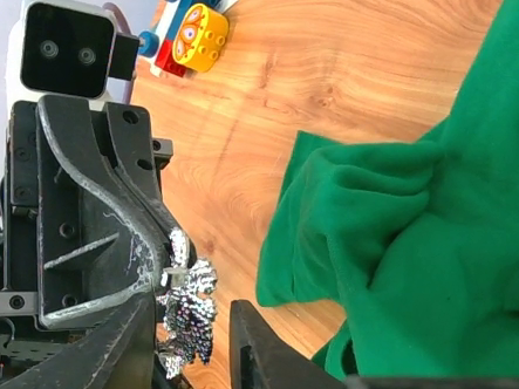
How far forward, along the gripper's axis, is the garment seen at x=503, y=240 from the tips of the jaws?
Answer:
6.7 cm
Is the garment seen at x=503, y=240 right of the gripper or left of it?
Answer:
Right
